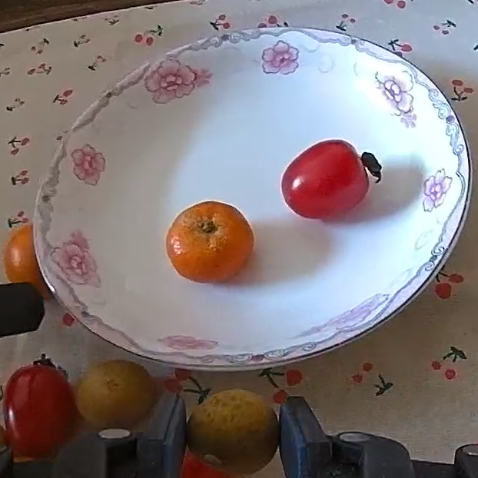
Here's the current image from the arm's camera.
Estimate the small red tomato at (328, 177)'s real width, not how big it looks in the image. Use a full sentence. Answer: The width of the small red tomato at (328, 177) is 3.6 centimetres.
